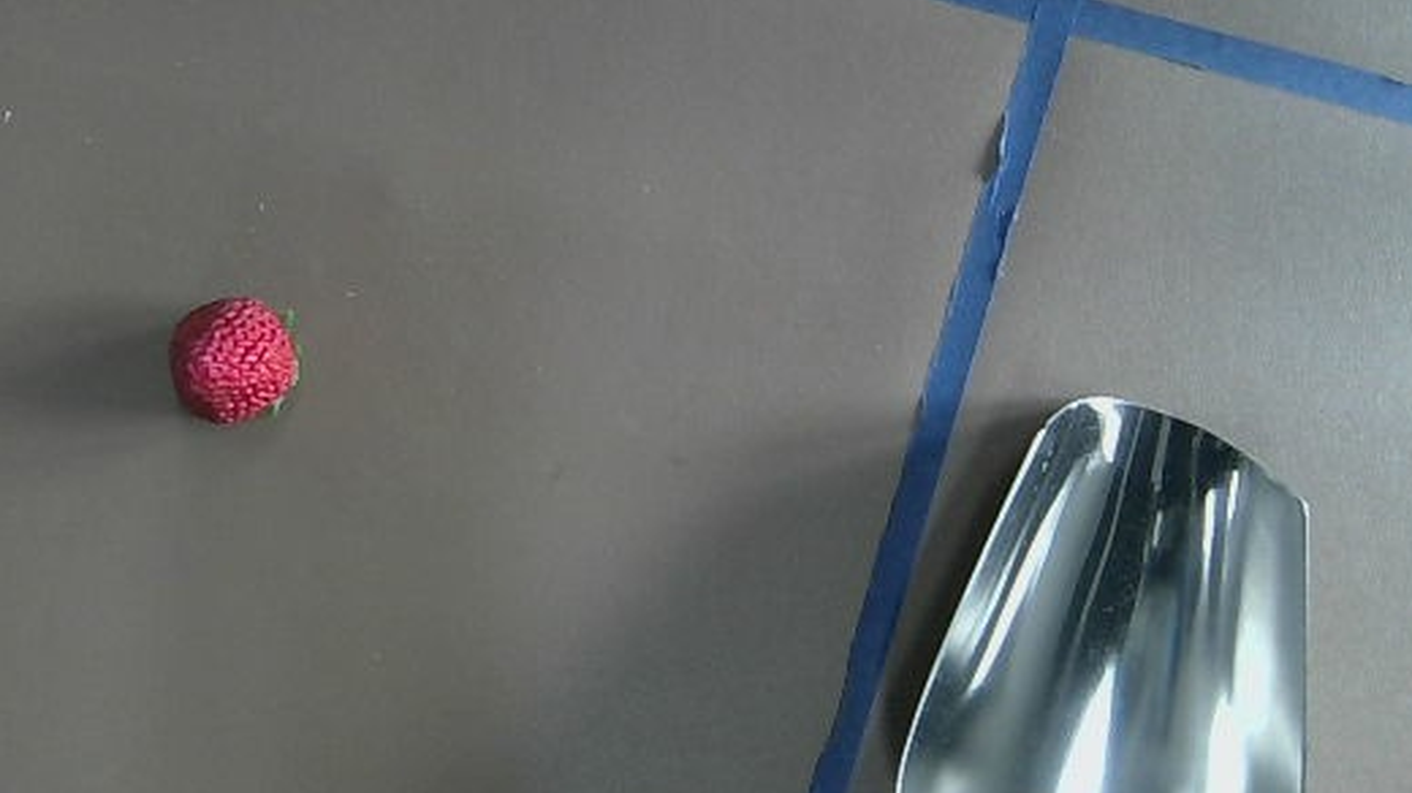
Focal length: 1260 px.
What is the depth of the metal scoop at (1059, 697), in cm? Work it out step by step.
Actual span ≈ 9.4 cm
Endpoints: (923, 695), (1301, 702)
Span in pixels = sqrt((1301 - 923)^2 + (702 - 695)^2) = 378 px
Depth = focal length * actual span / span in pixels = 1260 * 9.4 / 378 = 31.3 cm
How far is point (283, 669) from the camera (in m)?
0.335
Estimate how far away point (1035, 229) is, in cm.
32.2
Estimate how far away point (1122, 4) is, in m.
0.317
